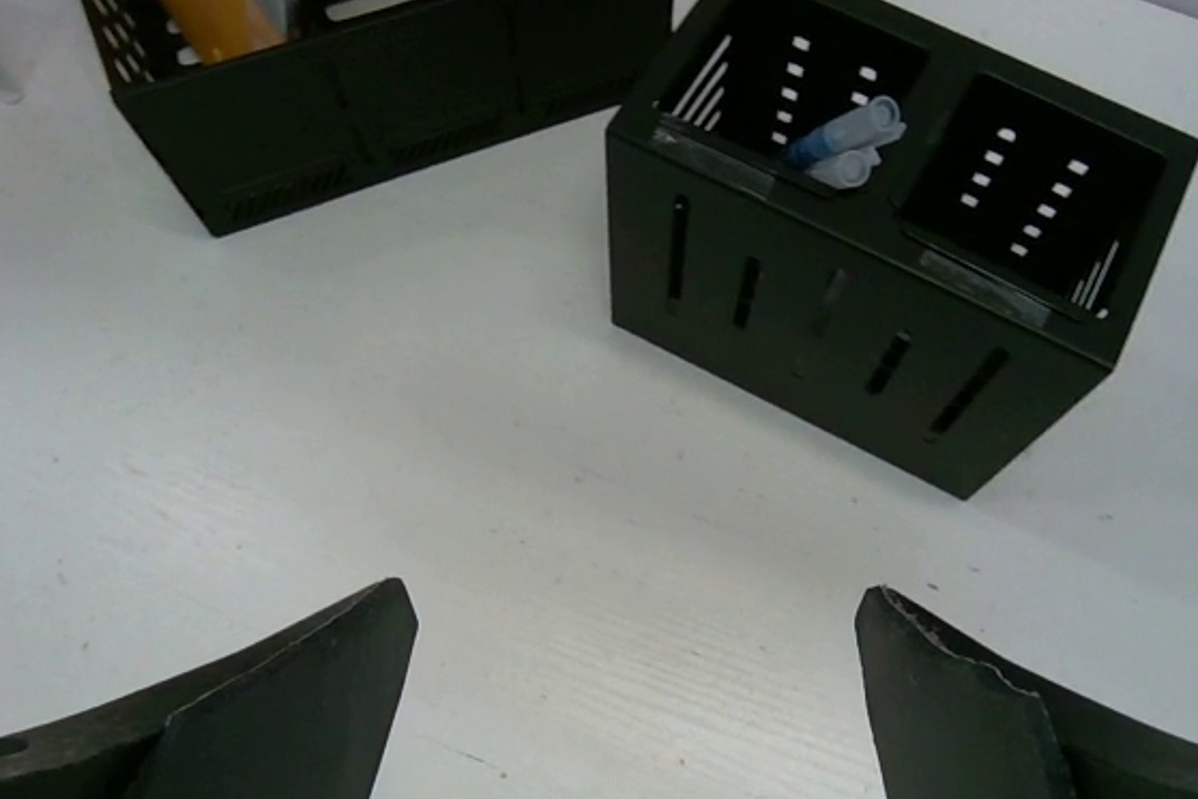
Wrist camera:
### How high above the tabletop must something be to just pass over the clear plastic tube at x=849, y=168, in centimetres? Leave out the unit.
14.2

